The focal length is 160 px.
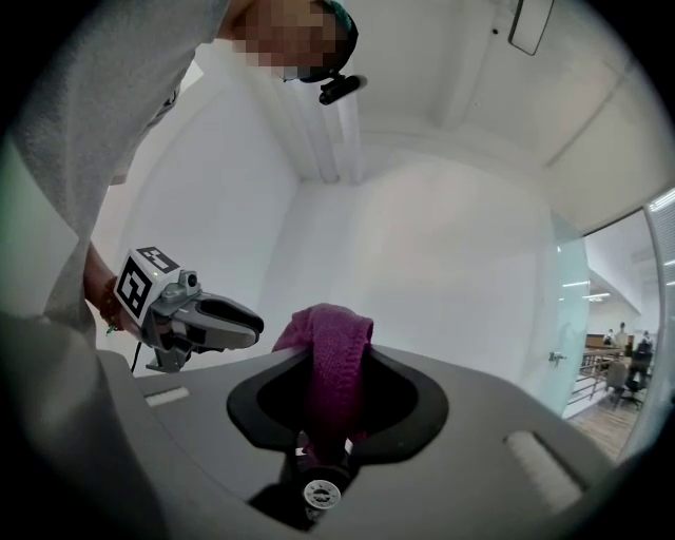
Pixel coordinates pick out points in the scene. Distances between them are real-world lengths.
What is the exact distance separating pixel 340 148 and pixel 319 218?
604 mm

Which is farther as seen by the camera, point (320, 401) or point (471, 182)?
point (471, 182)

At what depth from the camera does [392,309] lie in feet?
3.270

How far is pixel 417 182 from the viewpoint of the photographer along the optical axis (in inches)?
43.58

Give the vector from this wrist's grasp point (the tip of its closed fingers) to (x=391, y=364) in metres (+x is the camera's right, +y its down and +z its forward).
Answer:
(0.035, -0.001, -0.031)

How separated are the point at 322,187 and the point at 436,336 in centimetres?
145.5

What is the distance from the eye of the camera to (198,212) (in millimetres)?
697

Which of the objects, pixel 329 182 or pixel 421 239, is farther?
pixel 329 182

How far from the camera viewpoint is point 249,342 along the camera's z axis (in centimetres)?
14.9

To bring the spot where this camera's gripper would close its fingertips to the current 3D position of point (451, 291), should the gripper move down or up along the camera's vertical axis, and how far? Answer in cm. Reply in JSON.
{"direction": "down", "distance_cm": 10.4}

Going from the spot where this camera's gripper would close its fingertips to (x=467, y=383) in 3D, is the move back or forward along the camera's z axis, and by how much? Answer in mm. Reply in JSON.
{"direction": "back", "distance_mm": 60}

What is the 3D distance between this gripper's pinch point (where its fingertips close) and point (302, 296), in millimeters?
1067

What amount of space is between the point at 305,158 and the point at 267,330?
4.715 ft

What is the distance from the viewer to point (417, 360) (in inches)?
2.99

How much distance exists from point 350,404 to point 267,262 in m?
1.281

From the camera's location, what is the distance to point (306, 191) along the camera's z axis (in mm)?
1321

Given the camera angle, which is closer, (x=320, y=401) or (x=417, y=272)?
(x=320, y=401)

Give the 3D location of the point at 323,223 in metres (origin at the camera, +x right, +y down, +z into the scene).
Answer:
(-0.128, -0.356, 1.215)

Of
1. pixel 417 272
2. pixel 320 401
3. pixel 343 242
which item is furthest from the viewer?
pixel 343 242

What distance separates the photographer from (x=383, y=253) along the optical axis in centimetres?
107.4

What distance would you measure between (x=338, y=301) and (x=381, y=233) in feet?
1.858

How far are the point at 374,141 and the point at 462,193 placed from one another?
2.991 feet

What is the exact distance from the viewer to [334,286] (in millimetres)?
1097

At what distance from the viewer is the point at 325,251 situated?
1.164 m

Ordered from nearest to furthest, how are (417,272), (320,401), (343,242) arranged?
(320,401)
(417,272)
(343,242)

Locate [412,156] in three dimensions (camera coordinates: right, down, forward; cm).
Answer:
(64.1, -97.8, 114.9)

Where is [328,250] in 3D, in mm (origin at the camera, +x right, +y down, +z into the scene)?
(-81, -132, 1159)
